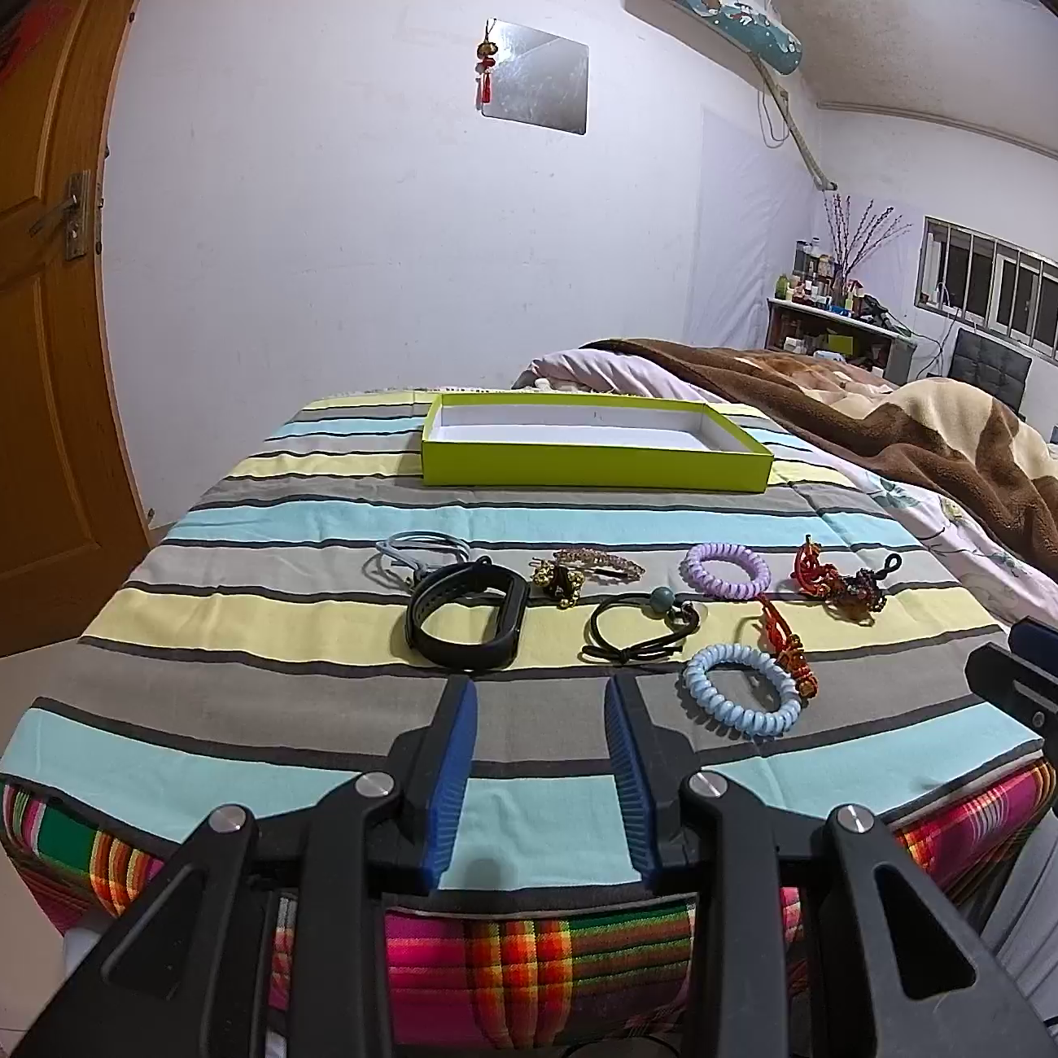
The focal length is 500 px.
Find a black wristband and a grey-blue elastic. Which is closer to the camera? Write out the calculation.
Black wristband: pixel (443, 585), depth ≈ 24.4 cm
Grey-blue elastic: pixel (452, 541), depth ≈ 29.2 cm
Compare the depths: 24.4 < 29.2
Closer: black wristband
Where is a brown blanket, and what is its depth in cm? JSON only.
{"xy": [941, 435], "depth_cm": 65.3}
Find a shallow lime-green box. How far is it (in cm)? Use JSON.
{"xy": [601, 424], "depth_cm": 49.5}
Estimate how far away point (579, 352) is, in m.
0.852
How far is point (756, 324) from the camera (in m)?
2.160
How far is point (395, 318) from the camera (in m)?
1.265
